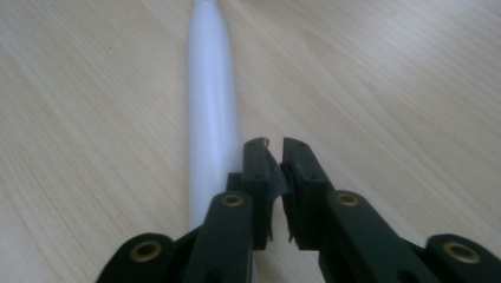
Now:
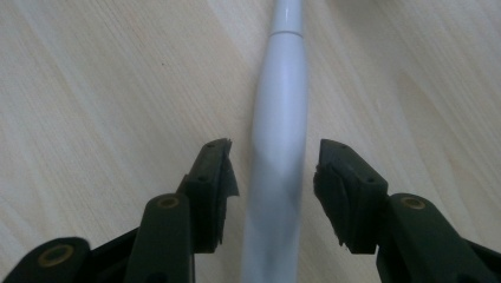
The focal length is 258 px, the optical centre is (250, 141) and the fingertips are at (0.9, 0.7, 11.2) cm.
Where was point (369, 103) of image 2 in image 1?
[288, 55]
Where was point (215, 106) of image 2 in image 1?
[156, 70]
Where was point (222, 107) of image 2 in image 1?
[163, 70]
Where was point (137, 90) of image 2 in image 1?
[86, 67]
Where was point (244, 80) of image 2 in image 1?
[179, 50]
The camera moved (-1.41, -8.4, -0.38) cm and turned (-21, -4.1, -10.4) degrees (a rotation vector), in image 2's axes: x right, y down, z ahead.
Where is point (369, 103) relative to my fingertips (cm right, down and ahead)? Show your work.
In image 1: (288, 55)
Lens distortion: small
With the camera's turn undone = (288, 55) rotated by (21, 4.1, 10.4) degrees = (347, -60)
Parallax in y = -60 − 103 = -163 px
Pixels from centre = -60 − 141 = -201 px
Depth = (focal length × move down − pixels from centre × move ahead) ÷ parallax = (258 × (-8.4) − (-201) × (-0.38)) ÷ (-163) = (-2167.2 − 76.38) ÷ (-163) = -2243.58 ÷ (-163) = 13.8 cm
Right of the camera = (x − centre x) × depth ÷ focal length = (369 − 250) × 13.8 ÷ 258 = 6.4 cm
Down from the camera = (y − centre y) × depth ÷ focal length = (103 − 141) × 13.8 ÷ 258 = -2.0 cm
Offset = (right, down, depth) − fingertips = (6.4, -2.0, 13.8) − (0.9, 0.7, 11.2) = (5.5, -2.7, 2.6) cm
Would closing now pinch that exact spot? no
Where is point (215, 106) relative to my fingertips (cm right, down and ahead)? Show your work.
In image 1: (156, 70)
Lens distortion: small
With the camera's turn undone = (156, 70) rotated by (21, 4.1, 10.4) degrees = (186, -64)
Parallax in y = -64 − 106 = -170 px
Pixels from centre = -64 − 141 = -205 px
Depth = (focal length × move down − pixels from centre × move ahead) ÷ parallax = (258 × (-8.4) − (-205) × (-0.38)) ÷ (-170) = (-2167.2 − 77.9) ÷ (-170) = -2245.1 ÷ (-170) = 13.2 cm
Right of the camera = (x − centre x) × depth ÷ focal length = (215 − 250) × 13.2 ÷ 258 = -1.8 cm
Down from the camera = (y − centre y) × depth ÷ focal length = (106 − 141) × 13.2 ÷ 258 = -1.8 cm
Offset = (right, down, depth) − fingertips = (-1.8, -1.8, 13.2) − (0.9, 0.7, 11.2) = (-2.7, -2.5, 2.0) cm
Would closing now pinch that exact spot? no
